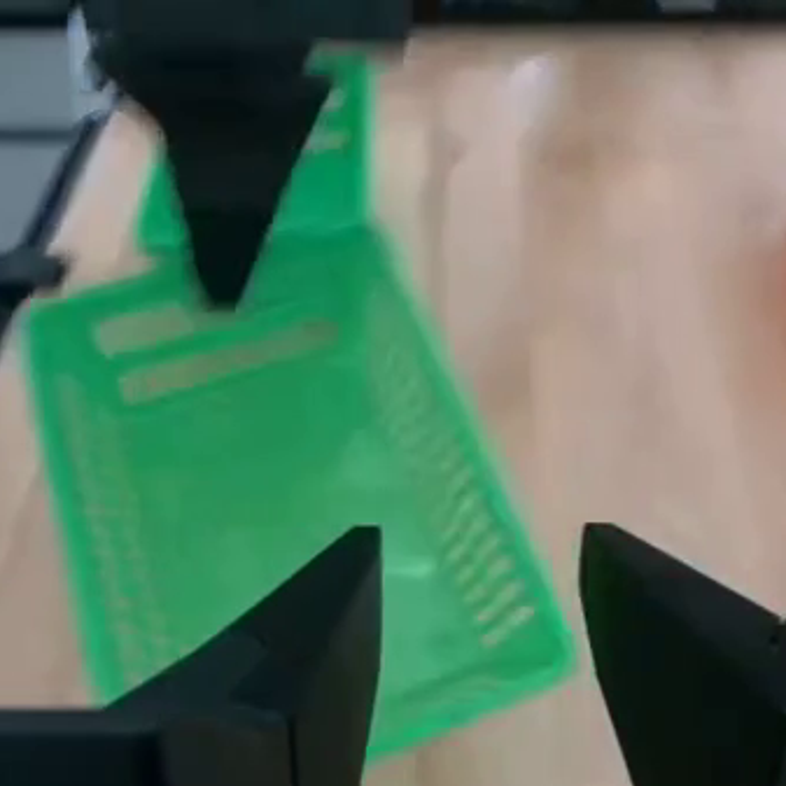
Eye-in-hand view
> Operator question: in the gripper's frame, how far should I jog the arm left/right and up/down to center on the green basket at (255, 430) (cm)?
8.0 centimeters to the left and 6.7 centimeters down
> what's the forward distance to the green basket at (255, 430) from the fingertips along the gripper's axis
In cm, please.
~22.5 centimeters
